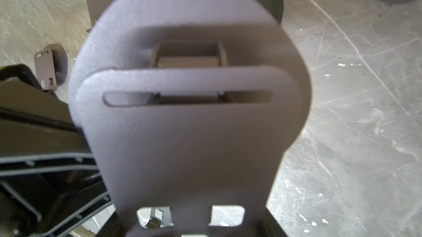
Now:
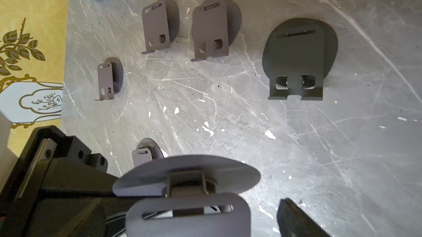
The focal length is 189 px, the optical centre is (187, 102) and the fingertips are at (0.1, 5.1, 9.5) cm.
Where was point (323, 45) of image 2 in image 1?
[271, 0]
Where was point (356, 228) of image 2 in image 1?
[315, 176]
